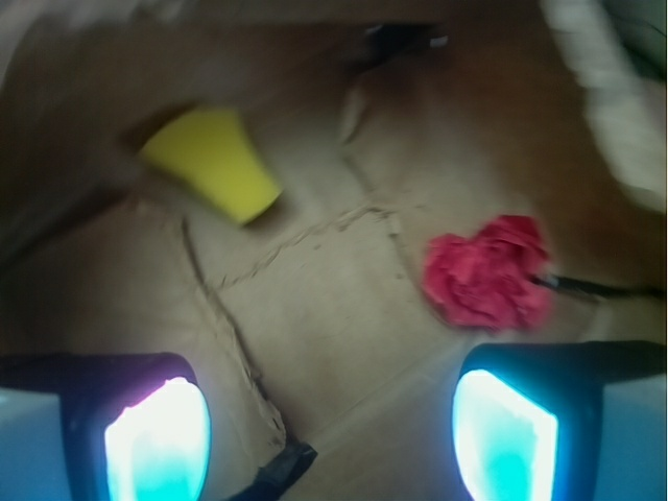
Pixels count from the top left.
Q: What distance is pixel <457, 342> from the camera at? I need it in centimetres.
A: about 19.3 centimetres
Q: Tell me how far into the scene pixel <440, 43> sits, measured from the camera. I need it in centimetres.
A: about 16.4 centimetres
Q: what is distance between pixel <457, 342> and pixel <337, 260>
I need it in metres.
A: about 0.083 metres
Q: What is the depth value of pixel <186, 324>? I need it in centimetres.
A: about 17.8 centimetres
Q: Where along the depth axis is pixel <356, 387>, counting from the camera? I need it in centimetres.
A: about 18.3 centimetres
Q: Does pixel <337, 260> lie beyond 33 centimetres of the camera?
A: nope
